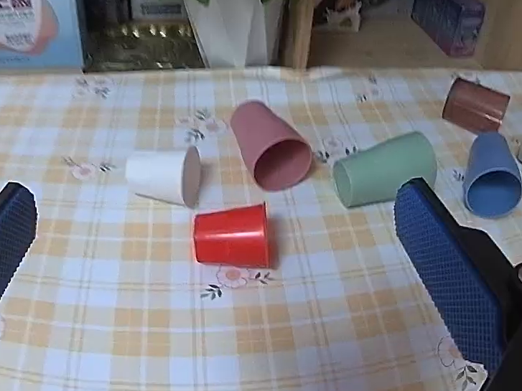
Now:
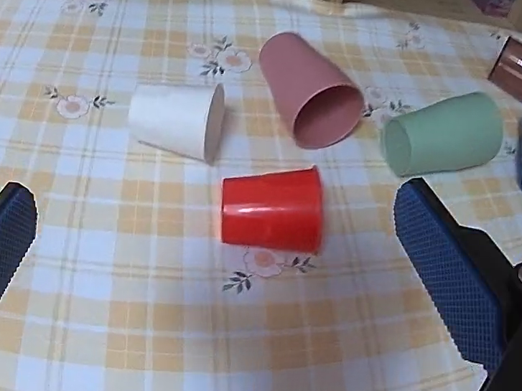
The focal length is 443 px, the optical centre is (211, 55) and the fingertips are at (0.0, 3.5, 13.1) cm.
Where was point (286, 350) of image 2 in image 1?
[249, 341]
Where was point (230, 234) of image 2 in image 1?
[202, 256]
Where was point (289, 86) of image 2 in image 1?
[250, 144]
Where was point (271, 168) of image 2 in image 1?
[234, 207]
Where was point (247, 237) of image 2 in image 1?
[214, 257]
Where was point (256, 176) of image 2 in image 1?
[220, 212]
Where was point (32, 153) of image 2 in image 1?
[55, 207]
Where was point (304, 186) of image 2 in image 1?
[252, 216]
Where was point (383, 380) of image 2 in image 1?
[330, 364]
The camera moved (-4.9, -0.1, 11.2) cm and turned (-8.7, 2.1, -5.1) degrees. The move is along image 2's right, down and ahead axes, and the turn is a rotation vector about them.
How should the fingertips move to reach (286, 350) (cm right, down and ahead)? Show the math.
Match in image 1: (249, 341)
Lens distortion: large, but it has little effect on this depth
Corrected for the turn = (249, 341) rotated by (8.7, -2.1, 5.1) degrees = (210, 255)
Parallax in y = 255 - 350 = -95 px
Pixels from centre = 255 - 55 = 200 px
Depth = (focal length * move down - pixels from centre * move ahead) / parallax = (443 * (-0.1) - 200 * 11.2) / (-95) = (-44.3 - 2240) / (-95) = -2284.3 / (-95) = 24.0 cm
Right of the camera ≈ 4.9 cm
Down from the camera ≈ 19.3 cm
From the fingertips = (right, down, depth) - fingertips = (4.9, 19.3, 24.0) - (0.0, 3.5, 13.1) = (4.9, 15.8, 10.9) cm
Would the fingertips close on that exact spot? no
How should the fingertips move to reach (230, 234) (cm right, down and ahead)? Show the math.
Match in image 1: (202, 256)
Lens distortion: too large to triangulate
Depth by eye ≈ 28.1 cm
Right of the camera ≈ 1.3 cm
Down from the camera ≈ 12.1 cm
From the fingertips = (right, down, depth) - fingertips = (1.3, 12.1, 28.1) - (0.0, 3.5, 13.1) = (1.3, 8.6, 15.0) cm
Would the fingertips close on that exact spot? no
